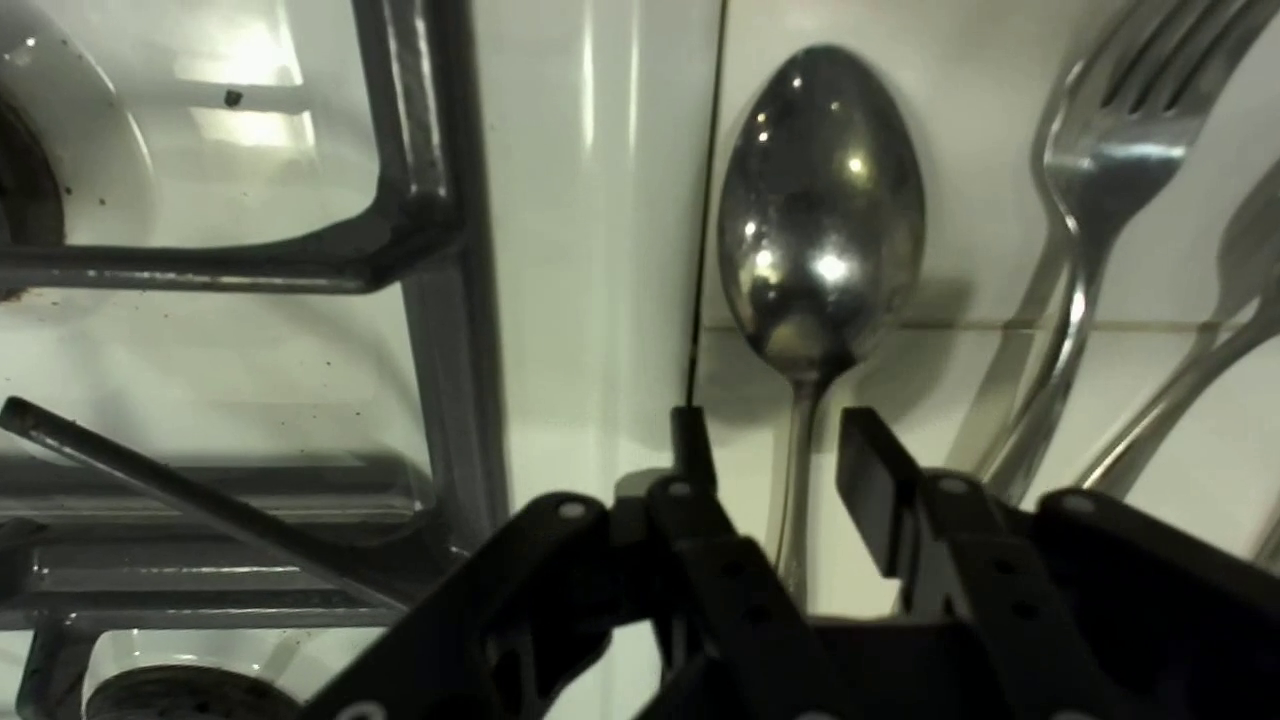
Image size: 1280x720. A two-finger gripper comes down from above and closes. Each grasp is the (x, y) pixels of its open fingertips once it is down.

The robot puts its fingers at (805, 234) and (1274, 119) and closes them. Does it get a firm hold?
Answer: No

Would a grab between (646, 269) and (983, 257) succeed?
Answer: Yes

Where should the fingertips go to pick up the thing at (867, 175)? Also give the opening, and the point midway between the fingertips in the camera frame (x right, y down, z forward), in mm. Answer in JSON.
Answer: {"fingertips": [[660, 225], [975, 234]], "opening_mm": 65, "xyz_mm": [35, -27, 149]}

